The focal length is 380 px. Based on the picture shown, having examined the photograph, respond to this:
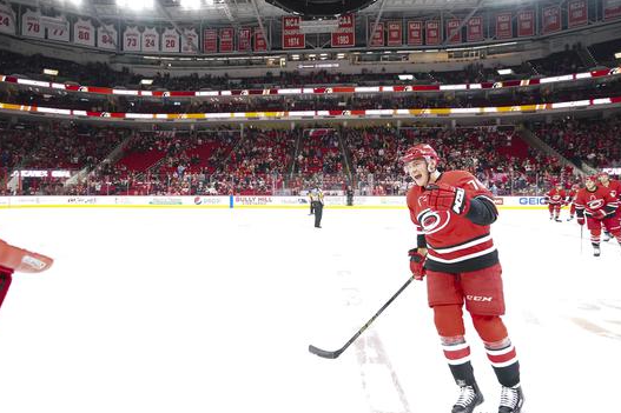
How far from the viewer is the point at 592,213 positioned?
322 inches

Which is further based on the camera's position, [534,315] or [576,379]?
[534,315]

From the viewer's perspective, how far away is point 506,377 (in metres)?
2.48

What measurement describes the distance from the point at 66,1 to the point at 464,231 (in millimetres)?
31497

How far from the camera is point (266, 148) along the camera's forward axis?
95.6ft

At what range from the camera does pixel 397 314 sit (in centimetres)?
429

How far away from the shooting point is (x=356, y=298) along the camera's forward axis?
4.86m

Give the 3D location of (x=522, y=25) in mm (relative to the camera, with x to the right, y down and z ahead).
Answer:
(14590, -12513, 27004)

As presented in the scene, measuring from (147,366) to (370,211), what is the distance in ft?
53.9

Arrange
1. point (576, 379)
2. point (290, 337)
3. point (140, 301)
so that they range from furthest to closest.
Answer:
1. point (140, 301)
2. point (290, 337)
3. point (576, 379)

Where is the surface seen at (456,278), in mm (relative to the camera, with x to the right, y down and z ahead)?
(985, 488, 2610)

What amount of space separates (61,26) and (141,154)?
10.8 metres

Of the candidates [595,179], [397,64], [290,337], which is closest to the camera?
[290,337]

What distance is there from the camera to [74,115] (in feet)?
91.9

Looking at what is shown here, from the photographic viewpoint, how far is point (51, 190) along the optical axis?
2015 centimetres

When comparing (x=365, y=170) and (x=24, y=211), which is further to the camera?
(x=365, y=170)

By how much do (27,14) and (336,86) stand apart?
75.1 feet

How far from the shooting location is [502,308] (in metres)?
2.48

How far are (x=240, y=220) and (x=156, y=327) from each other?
10667 millimetres

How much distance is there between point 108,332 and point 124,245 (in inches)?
210

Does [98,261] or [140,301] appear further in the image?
[98,261]

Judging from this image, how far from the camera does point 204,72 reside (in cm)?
3310

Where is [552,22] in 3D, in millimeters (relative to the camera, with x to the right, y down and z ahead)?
(16285, -12419, 26544)
